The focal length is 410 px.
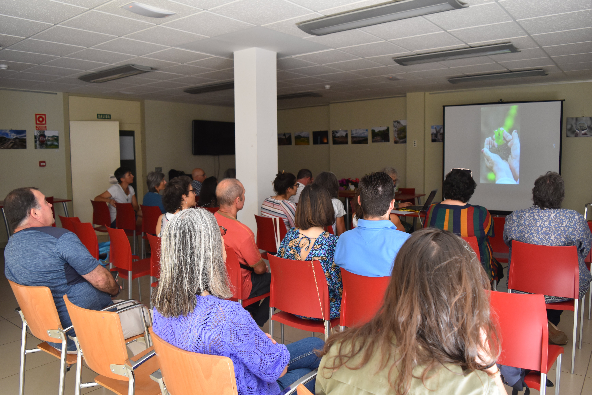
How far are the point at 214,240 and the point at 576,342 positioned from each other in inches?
125

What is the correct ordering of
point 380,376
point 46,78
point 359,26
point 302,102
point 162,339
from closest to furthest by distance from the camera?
1. point 380,376
2. point 162,339
3. point 359,26
4. point 46,78
5. point 302,102

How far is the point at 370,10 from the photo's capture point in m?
3.32

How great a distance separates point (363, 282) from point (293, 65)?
13.3 feet

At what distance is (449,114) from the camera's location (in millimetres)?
8023

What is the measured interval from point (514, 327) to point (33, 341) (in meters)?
3.57

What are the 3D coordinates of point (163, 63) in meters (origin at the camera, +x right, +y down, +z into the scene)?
(-1.70, -1.72, 5.25)

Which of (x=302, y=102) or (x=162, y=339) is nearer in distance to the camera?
(x=162, y=339)

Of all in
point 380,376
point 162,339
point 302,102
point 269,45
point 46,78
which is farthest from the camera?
point 302,102

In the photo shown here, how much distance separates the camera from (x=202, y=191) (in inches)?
197

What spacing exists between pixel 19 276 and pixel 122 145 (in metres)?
7.13

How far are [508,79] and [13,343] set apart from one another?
24.4ft

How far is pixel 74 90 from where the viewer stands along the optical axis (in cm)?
749

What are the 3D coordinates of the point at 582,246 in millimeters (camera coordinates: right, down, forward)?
(2014, 344, 2871)

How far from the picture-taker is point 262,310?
10.1 ft

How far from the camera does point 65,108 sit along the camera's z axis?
7.77 meters

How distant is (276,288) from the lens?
2.57 metres

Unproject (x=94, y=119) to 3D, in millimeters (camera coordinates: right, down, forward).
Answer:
(-4060, -1561, 8227)

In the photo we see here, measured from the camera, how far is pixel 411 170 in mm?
8688

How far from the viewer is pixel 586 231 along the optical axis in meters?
2.86

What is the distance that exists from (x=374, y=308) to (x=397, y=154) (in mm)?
7408

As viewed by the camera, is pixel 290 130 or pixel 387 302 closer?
pixel 387 302

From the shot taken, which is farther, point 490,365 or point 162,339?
point 162,339
